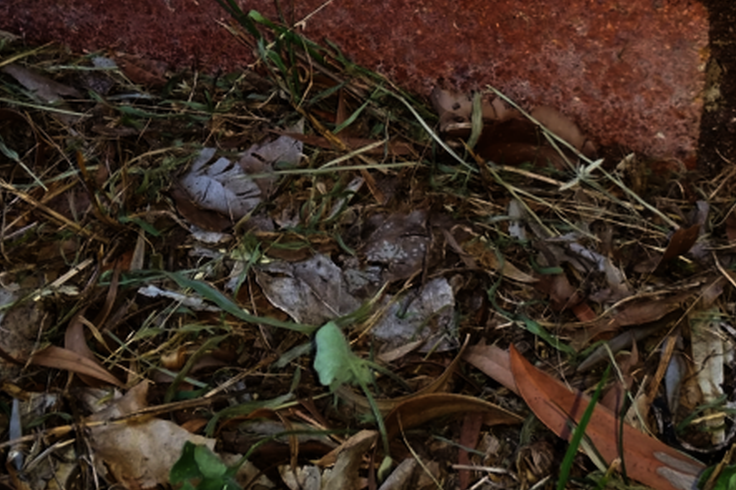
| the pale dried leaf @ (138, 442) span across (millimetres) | 34 |
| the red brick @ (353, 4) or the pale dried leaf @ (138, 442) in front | pale dried leaf |
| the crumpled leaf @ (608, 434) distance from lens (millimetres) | 477 |
